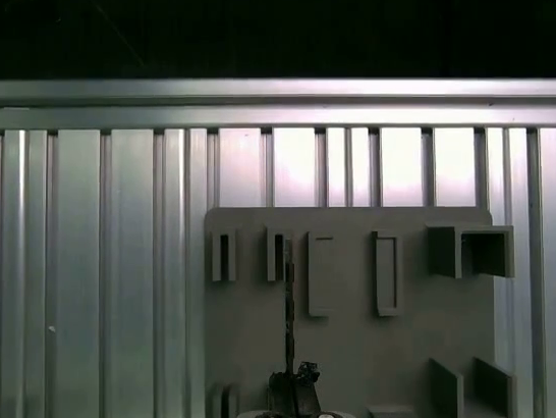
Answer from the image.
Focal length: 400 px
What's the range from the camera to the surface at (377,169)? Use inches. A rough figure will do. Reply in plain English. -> Depth: 12 inches.
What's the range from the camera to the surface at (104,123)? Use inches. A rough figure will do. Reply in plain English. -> Depth: 12 inches.
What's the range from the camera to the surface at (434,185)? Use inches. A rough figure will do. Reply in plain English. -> Depth: 12 inches.
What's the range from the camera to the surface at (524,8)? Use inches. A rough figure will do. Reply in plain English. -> Depth: 44 inches.
